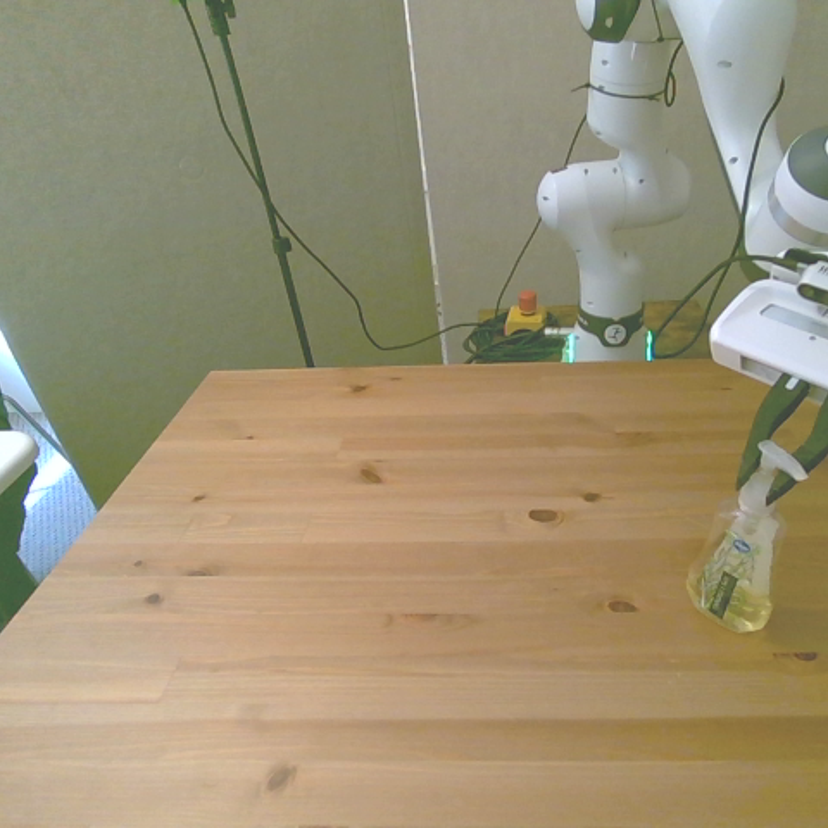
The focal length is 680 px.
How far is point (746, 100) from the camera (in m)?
0.686
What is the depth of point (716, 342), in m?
0.568
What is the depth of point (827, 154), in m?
0.547
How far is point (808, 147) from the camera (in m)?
0.558
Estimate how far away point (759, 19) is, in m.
0.634
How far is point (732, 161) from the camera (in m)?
0.703
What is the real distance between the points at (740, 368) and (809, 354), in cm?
5.9
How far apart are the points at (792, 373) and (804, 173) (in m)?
0.168
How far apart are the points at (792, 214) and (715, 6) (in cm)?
22.9
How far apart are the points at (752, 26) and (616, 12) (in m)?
0.194
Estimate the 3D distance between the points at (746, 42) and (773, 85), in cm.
6.0
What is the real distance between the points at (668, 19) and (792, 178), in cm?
35.4
